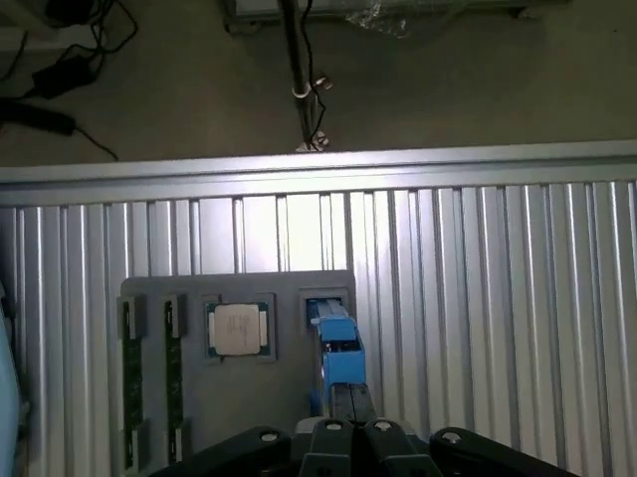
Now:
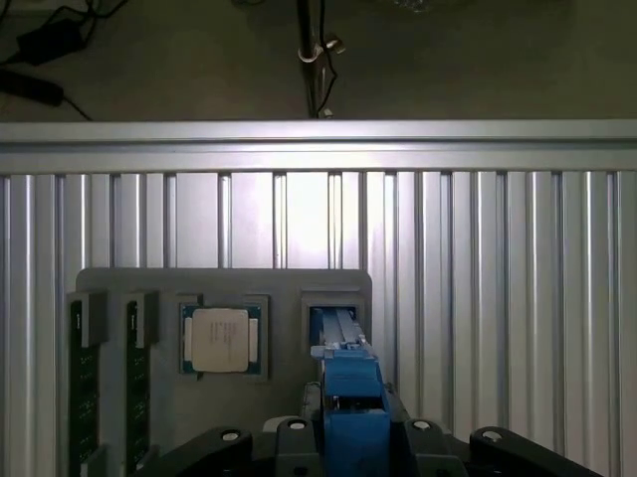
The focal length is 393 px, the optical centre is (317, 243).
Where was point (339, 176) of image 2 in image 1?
[329, 196]
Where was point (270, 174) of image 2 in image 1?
[273, 197]
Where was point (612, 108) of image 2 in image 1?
[586, 118]
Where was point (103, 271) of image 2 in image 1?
[142, 280]
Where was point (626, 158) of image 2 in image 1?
[556, 174]
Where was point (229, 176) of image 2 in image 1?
[241, 199]
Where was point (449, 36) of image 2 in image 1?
[432, 57]
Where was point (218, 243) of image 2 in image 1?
[234, 253]
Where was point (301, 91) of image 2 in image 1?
[296, 113]
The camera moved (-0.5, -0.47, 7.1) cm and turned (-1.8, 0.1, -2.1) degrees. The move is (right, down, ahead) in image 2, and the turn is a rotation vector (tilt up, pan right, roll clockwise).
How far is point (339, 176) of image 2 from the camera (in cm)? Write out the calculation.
In image 1: (329, 196)
Lens distortion: small
Corrected for the turn = (329, 196) rotated by (1.8, -0.1, 2.1) degrees = (330, 184)
Parallax in x = 330 - 339 = -9 px, too small to triangulate
Depth ~ 28.1 cm
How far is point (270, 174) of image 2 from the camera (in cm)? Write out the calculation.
In image 1: (273, 197)
Lens distortion: small
Corrected for the turn = (273, 197) rotated by (1.8, -0.1, 2.1) degrees = (274, 183)
Parallax in y = 183 - 174 = 9 px, too small to triangulate
Depth ~ 28.0 cm
